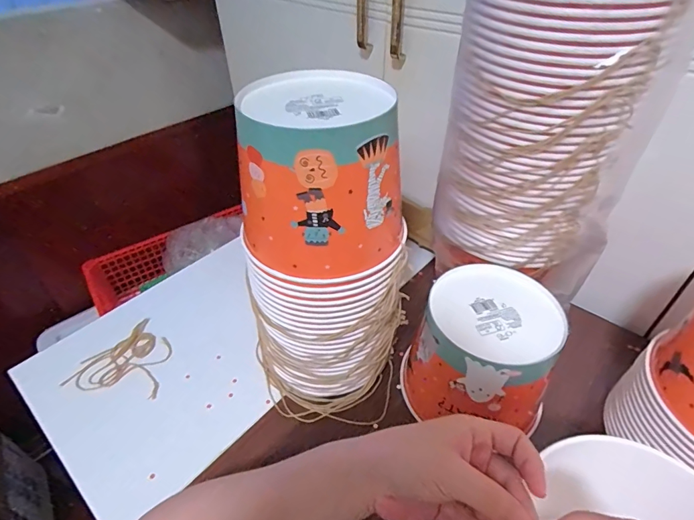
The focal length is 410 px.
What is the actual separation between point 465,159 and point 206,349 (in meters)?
0.389

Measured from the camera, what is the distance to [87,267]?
994 millimetres

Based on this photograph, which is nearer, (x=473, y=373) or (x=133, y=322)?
(x=473, y=373)

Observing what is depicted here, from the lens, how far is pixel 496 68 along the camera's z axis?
0.343 meters

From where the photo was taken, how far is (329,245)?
34.0cm

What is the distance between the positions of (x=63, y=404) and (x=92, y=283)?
0.667 m

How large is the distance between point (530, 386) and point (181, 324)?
17.18 inches

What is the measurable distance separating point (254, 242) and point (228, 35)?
0.880 m

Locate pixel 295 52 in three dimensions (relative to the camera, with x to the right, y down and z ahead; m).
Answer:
(-0.156, -0.625, 1.220)

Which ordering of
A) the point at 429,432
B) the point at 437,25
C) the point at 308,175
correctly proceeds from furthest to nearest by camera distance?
the point at 437,25 → the point at 308,175 → the point at 429,432

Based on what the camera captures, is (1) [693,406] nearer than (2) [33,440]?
Yes

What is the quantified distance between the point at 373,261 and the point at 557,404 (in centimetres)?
36.7

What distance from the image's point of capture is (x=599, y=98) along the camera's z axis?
31.9 cm

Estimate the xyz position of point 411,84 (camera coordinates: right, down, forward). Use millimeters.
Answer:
(105, -286, 659)

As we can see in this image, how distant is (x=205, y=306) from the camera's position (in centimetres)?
58.1

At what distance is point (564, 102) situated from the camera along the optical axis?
1.079 ft

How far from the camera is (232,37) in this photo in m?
1.040

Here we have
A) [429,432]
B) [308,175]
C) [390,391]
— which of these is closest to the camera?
[429,432]

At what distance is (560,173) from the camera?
37.0cm

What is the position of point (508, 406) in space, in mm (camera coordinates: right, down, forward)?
(155, 141, 389)

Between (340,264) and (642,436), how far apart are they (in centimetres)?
34.6

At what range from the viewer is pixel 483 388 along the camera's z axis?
0.377 meters

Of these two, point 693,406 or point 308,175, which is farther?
point 693,406
